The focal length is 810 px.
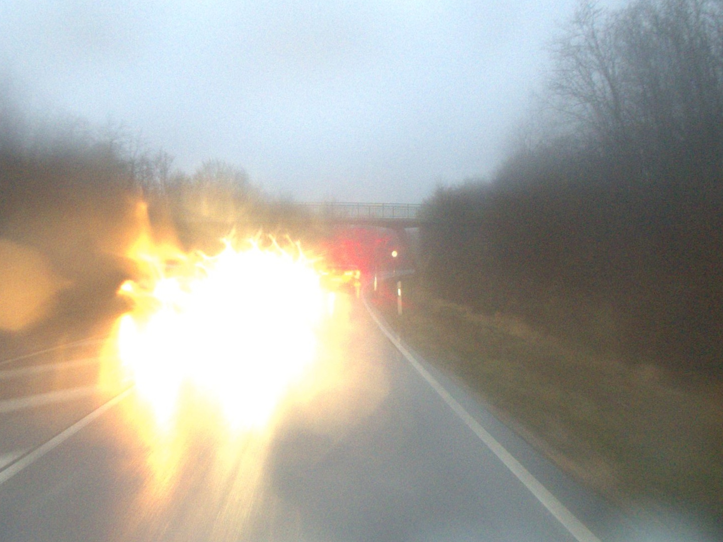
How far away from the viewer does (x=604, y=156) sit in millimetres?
34867

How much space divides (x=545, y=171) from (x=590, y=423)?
33.2 metres

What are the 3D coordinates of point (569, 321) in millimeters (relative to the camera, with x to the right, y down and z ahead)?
(6153, 1435, 24181)

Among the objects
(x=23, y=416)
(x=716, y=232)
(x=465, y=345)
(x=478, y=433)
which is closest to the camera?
(x=478, y=433)

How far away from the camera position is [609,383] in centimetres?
1158

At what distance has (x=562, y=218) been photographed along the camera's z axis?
26.6 metres

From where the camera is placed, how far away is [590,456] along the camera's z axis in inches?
276

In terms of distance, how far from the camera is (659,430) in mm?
7596

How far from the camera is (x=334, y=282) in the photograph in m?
37.5

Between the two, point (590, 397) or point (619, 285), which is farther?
point (619, 285)

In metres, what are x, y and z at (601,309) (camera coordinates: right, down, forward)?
(6.16, 0.93, 20.95)

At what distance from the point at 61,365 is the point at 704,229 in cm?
1296

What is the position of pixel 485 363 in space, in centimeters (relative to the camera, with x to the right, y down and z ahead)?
(199, 143, 1312)

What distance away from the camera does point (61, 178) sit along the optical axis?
4230 centimetres

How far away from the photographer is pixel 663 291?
18.2 metres

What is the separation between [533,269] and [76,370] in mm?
18363

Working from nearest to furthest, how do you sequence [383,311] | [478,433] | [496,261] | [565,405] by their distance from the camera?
[478,433] < [565,405] < [383,311] < [496,261]

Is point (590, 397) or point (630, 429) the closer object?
point (630, 429)

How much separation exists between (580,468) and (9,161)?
3560 cm

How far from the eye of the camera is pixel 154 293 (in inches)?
1062

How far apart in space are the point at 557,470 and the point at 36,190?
1407 inches

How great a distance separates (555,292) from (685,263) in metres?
7.17
